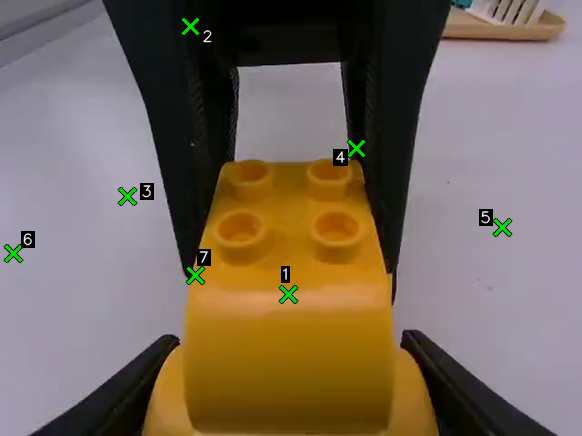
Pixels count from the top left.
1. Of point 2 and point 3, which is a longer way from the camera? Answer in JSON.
{"result": "point 3"}
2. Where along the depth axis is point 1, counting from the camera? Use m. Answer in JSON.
{"result_m": 0.059}
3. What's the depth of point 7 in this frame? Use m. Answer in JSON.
{"result_m": 0.061}
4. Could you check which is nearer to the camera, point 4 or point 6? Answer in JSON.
{"result": "point 4"}
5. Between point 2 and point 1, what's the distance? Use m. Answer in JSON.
{"result_m": 0.053}
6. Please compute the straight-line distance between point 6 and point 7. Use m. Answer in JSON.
{"result_m": 0.125}
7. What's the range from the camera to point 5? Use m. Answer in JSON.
{"result_m": 0.154}
